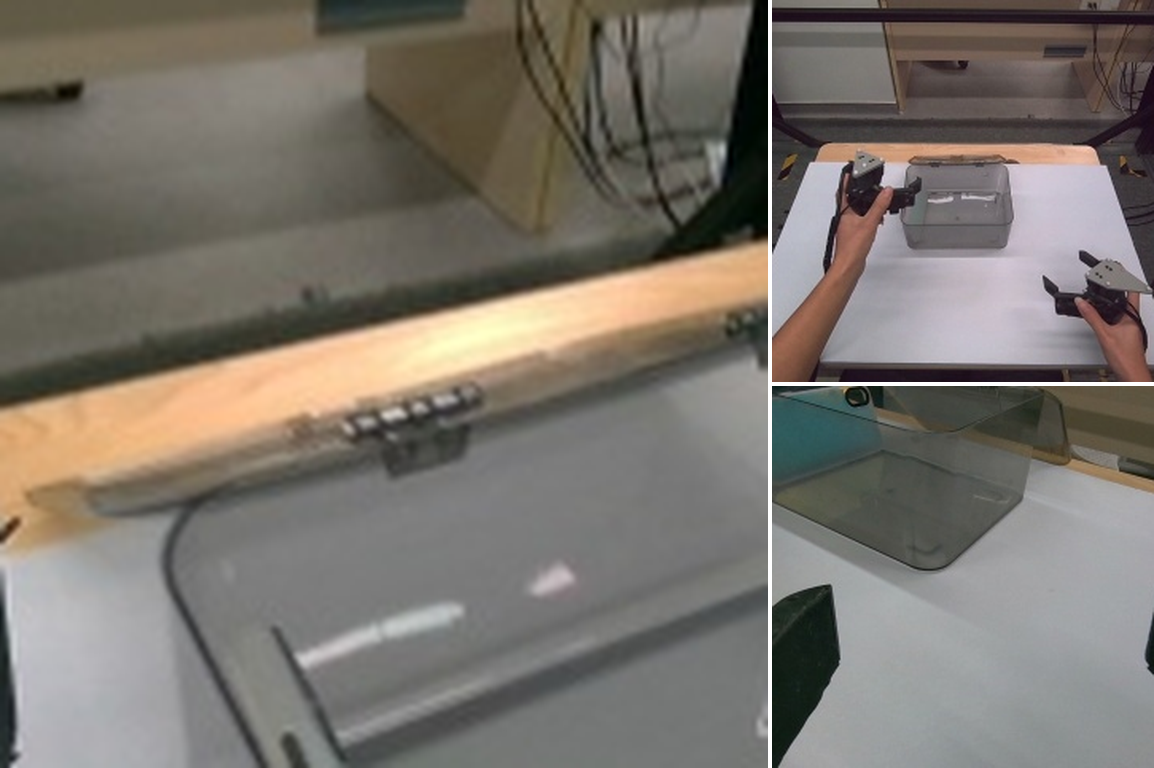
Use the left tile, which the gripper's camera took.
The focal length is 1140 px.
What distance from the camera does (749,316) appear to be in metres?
0.279

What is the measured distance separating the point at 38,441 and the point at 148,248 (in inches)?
51.55

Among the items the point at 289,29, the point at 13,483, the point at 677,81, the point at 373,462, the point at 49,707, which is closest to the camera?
the point at 373,462

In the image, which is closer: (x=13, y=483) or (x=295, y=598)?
(x=295, y=598)

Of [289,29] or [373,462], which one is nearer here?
[373,462]

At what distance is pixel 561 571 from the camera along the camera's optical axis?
0.303 metres

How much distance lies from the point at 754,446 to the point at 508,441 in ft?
0.288

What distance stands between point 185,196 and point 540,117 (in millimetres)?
560

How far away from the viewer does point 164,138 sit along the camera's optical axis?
1953 millimetres

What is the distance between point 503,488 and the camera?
26.2 cm

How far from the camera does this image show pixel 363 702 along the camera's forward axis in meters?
0.296

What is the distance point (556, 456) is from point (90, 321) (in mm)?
1330

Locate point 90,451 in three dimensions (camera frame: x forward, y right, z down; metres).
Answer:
(0.401, -0.103, 0.024)

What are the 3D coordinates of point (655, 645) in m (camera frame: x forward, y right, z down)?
(0.319, 0.078, 0.075)

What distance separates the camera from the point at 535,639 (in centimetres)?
31.7

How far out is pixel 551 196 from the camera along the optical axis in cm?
176.6

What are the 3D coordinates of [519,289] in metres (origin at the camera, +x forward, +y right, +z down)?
(1.656, 0.196, -0.133)

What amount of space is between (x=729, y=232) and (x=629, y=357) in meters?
1.390

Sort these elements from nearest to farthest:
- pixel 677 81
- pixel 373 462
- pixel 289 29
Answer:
pixel 373 462
pixel 289 29
pixel 677 81

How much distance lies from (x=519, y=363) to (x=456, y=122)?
148.3cm

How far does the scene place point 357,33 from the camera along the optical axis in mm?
1472

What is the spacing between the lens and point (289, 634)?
0.261 meters

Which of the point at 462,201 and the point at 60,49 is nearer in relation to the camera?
the point at 60,49
